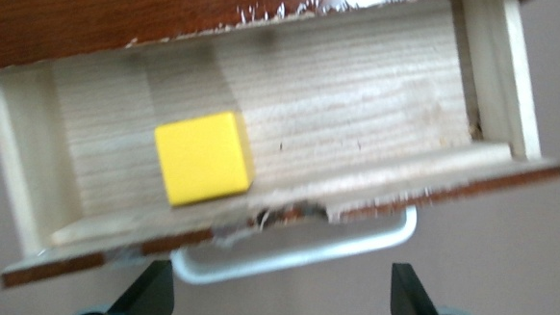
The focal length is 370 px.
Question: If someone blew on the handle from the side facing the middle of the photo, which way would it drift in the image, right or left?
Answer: left

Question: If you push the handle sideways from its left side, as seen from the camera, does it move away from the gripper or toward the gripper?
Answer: toward the gripper

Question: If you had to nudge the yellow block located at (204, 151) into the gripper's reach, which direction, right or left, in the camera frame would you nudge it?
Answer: right

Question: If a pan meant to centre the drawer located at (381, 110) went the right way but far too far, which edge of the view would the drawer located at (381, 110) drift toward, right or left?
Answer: left

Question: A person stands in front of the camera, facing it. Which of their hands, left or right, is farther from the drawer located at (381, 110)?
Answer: right

